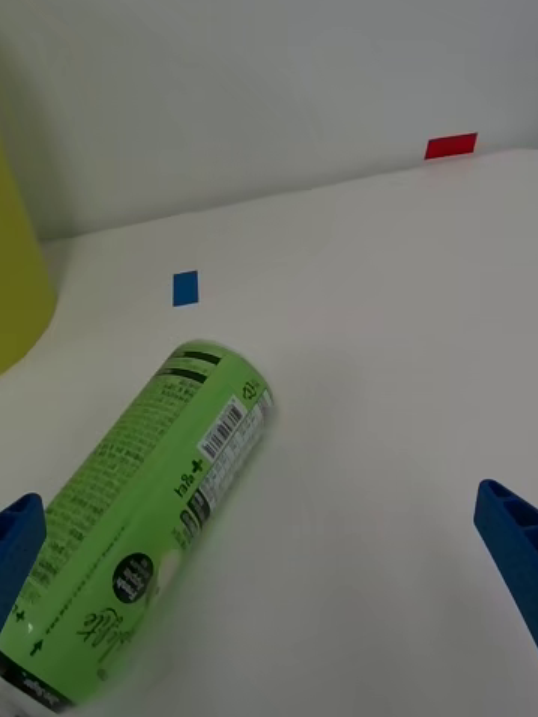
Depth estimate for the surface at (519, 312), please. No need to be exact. Roughly 0.38 meters
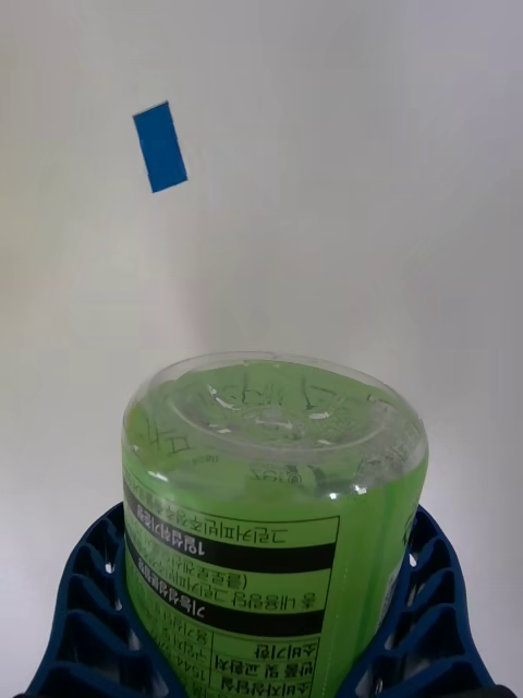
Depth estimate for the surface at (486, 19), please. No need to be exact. Roughly 0.16 meters
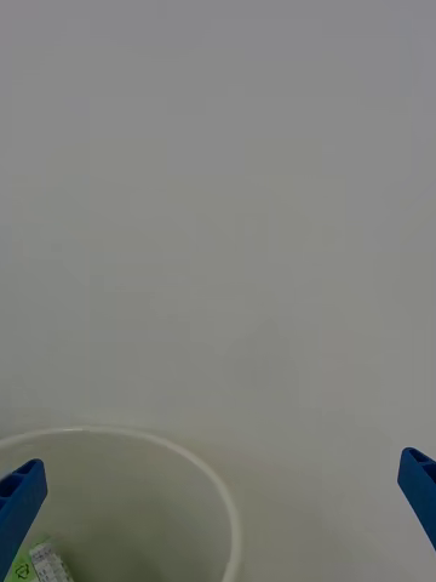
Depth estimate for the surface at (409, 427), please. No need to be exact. Roughly 0.32 meters
